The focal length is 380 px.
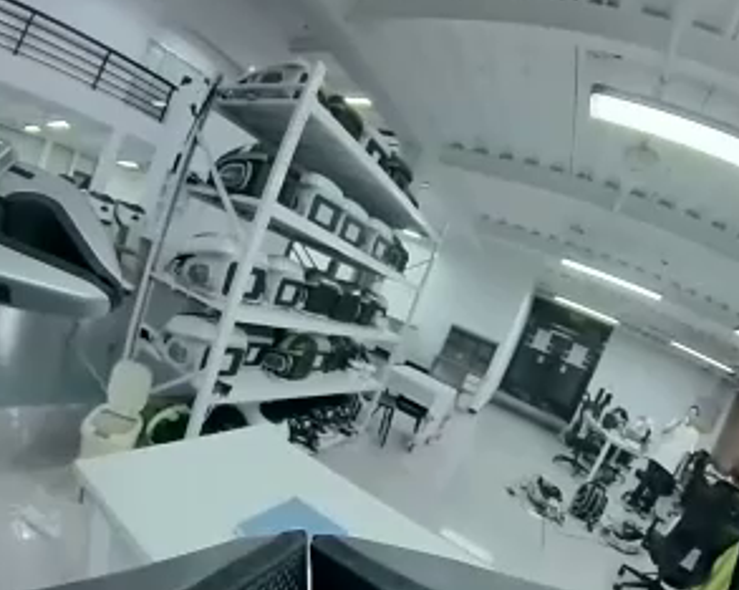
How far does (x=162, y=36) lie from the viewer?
5951mm

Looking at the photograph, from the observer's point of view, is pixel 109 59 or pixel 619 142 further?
pixel 109 59

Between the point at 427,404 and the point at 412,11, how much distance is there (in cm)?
306.9

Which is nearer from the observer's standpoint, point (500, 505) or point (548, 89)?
point (548, 89)

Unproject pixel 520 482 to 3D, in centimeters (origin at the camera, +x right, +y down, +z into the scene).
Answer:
(173.2, 201.3, 383.6)

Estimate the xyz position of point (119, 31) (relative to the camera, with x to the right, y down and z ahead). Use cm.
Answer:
(-424.2, -497.8, 542.4)

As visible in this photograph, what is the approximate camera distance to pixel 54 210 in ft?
0.60

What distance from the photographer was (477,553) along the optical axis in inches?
86.11

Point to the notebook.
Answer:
[293, 523]

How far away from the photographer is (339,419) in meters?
2.86

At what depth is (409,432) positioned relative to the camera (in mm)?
4110

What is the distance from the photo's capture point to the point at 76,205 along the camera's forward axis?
0.20 m

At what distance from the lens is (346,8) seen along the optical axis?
6.714ft

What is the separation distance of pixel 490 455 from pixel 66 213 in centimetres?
495.5

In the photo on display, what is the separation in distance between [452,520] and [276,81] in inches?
115.54

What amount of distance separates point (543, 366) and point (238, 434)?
20.401 feet

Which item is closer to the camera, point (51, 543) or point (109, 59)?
point (51, 543)

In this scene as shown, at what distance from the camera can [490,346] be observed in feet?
19.50
